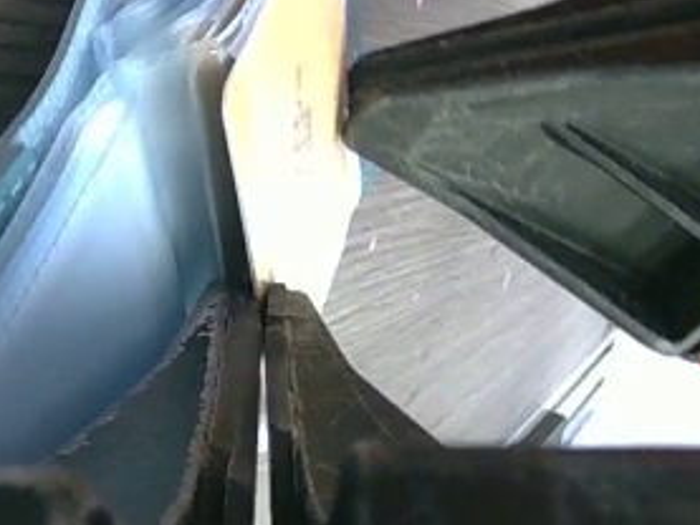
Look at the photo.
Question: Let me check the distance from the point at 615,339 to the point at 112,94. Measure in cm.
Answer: 70.9 centimeters

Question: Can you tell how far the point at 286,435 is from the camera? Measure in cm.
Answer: 8.8 centimeters

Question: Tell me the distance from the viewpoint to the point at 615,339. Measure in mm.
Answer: 786 millimeters

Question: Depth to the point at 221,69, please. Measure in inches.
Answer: 4.8 inches

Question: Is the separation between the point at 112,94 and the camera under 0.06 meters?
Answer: no

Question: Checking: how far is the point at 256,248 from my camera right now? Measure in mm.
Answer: 139 millimeters

